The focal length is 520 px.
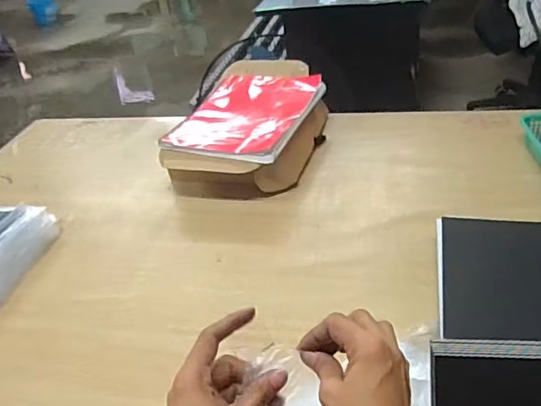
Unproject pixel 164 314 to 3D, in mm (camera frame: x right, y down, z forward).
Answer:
(-139, 148, 704)

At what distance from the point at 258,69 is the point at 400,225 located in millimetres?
567

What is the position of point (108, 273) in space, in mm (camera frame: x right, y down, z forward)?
(-237, 103, 787)

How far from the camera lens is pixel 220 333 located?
1.370 feet

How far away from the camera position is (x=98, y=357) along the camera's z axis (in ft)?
2.182

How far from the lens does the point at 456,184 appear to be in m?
0.854

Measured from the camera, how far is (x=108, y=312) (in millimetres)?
716

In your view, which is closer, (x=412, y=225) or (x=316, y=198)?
(x=412, y=225)

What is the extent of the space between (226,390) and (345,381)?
0.107 meters

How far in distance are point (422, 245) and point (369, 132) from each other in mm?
390

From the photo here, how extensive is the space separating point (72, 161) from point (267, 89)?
441mm

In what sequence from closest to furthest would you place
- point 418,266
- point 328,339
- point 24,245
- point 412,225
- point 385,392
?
point 385,392
point 328,339
point 418,266
point 412,225
point 24,245

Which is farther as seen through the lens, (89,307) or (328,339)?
(89,307)

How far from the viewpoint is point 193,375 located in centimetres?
39.1

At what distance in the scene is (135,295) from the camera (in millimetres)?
740

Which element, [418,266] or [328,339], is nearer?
[328,339]

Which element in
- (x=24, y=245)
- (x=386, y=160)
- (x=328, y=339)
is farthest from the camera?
(x=386, y=160)

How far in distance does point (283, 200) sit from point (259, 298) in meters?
0.232

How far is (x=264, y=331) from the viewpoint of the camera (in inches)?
25.66

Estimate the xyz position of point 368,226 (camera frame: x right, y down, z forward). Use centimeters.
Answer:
(15.1, 3.5, 79.0)

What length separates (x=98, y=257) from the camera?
0.823 metres

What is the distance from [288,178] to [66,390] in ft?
1.509

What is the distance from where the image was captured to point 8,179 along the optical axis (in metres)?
1.118
